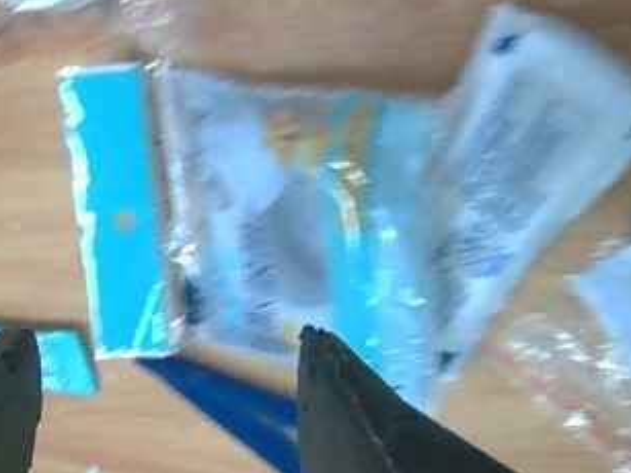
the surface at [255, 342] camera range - 9.0 inches
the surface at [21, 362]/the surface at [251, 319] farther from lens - the surface at [251, 319]
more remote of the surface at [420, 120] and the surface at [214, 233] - the surface at [214, 233]
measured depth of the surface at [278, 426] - 9.3 inches
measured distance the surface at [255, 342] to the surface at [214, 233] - 1.2 inches
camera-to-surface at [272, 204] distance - 8.1 inches
